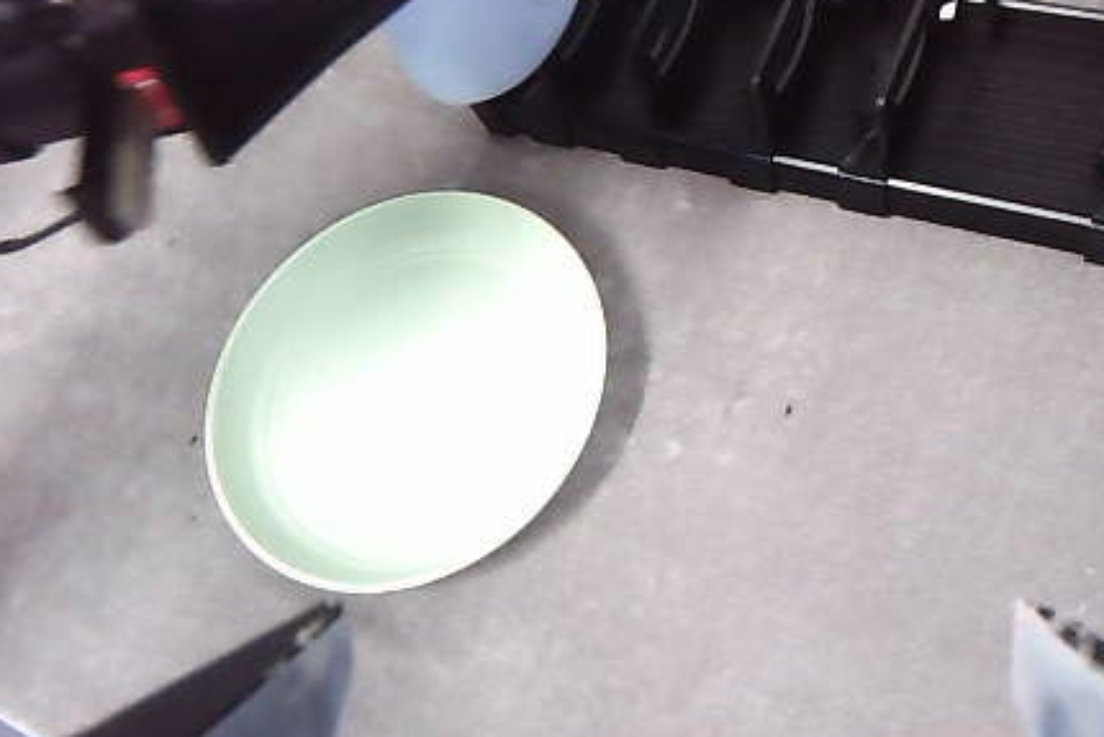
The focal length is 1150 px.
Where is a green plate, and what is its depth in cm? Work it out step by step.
Pixel: (409, 381)
Edge pixels: (224, 513), (587, 271)
Apparent size = √((587 − 224)² + (513 − 271)²) = 436 px
Physical size ≈ 19.7 cm
Depth = focal length × physical size ÷ apparent size = 1150 × 19.7 ÷ 436 = 52.0 cm
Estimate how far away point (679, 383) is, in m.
0.52
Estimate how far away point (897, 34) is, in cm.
54.7
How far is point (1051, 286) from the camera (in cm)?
49.5
